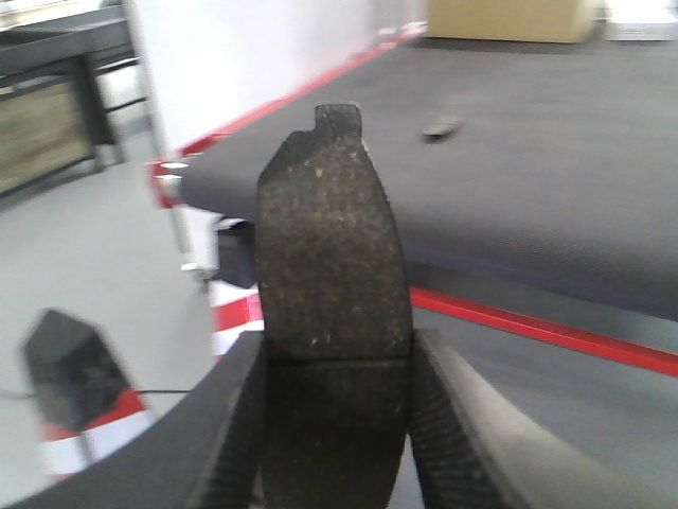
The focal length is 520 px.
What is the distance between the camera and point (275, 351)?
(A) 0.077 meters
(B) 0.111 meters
(B)
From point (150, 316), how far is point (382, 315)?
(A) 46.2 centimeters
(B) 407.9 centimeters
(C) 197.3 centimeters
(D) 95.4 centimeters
(C)
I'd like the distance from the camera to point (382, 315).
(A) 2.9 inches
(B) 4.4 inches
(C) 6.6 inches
(B)
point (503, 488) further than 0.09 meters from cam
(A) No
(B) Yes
(A)
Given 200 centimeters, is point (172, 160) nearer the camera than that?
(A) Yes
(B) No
(A)
